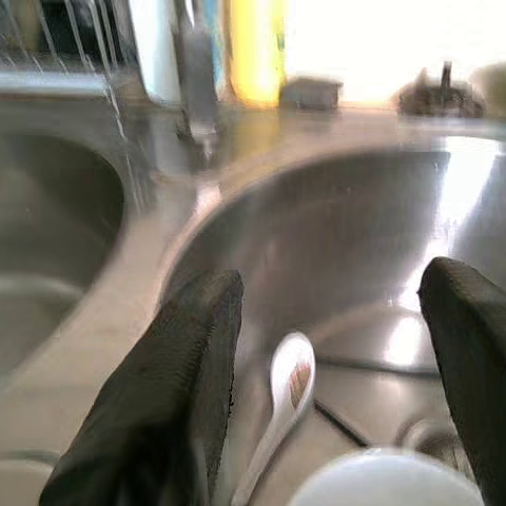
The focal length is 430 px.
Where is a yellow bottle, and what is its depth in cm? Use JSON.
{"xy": [255, 20], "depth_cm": 33.8}
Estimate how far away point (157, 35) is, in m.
0.332
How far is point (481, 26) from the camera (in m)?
0.380
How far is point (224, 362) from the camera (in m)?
0.078
